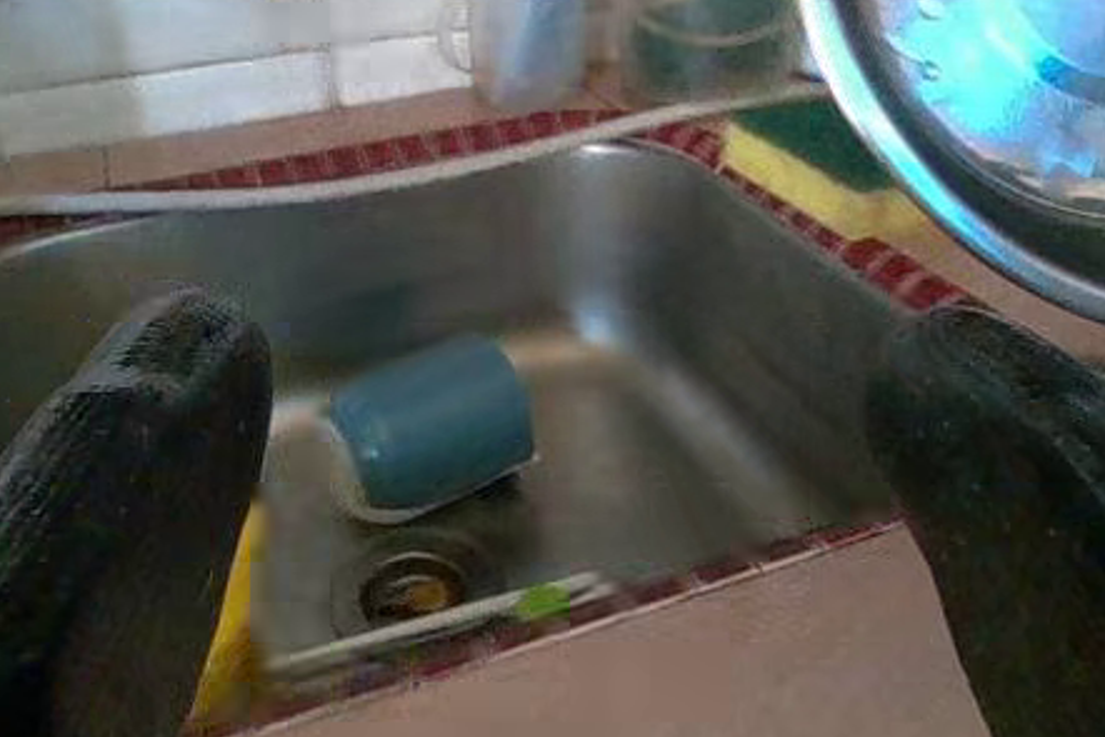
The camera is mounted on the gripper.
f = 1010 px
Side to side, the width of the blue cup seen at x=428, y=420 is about 3.6 in.
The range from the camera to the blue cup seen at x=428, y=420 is 19.0 in.
